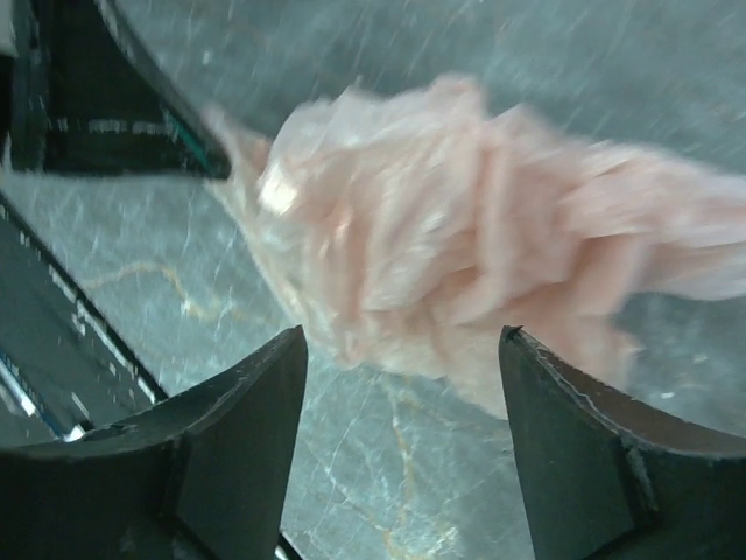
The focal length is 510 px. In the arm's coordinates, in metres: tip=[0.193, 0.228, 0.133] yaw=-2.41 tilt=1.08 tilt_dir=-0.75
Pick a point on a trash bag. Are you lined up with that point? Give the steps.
Trash bag: pixel (484, 187)
Where the gripper would land, going straight down: (443, 354)
Gap right in the picture ≈ 0.025 m
Gap up in the picture ≈ 0.059 m
Picture right, in the arm's axes = (cos(yaw), sin(yaw)) = (cos(-2.41), sin(-2.41)) = (-0.744, -0.668)
Picture up, in the arm's axes = (-sin(yaw), cos(yaw)) = (0.668, -0.744)
Move = gap right · picture right + gap up · picture up = 0.025 · (-0.744, -0.668) + 0.059 · (0.668, -0.744) = (0.021, -0.061) m
Goal = tip + move = (0.193, 0.228) + (0.021, -0.061) = (0.214, 0.167) m
Length of the move = √(0.021² + (-0.061)²) = 0.065 m
Lined up (within 0.02 m)? 0.065 ≥ 0.02, so no
